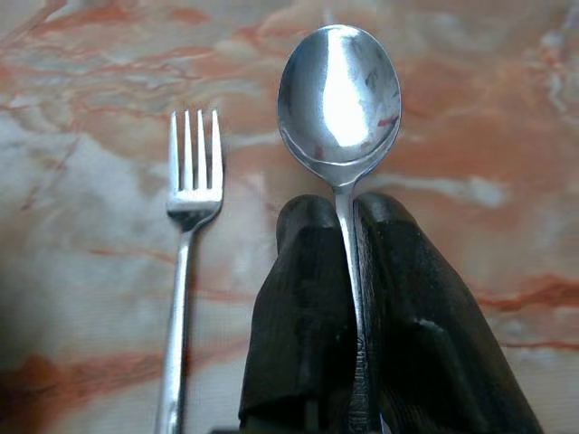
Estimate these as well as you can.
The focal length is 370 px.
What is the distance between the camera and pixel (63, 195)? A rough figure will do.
0.16 m.
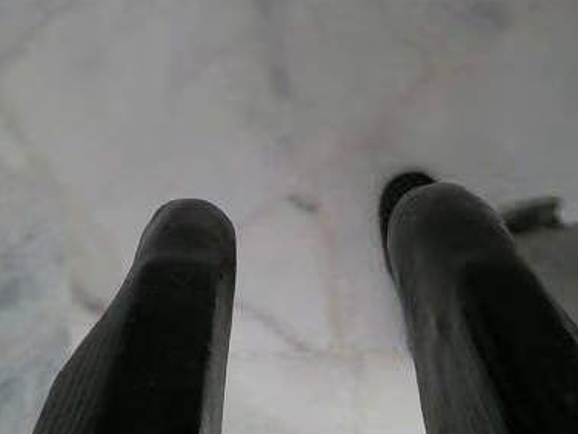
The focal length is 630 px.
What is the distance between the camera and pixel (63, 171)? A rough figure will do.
0.66 m.
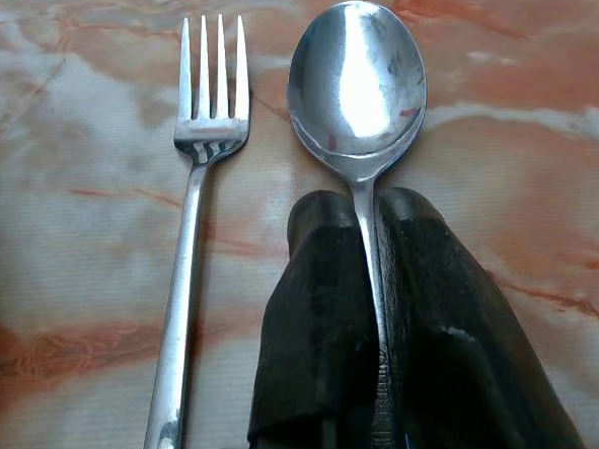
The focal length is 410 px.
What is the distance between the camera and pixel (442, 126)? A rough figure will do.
0.13 m.
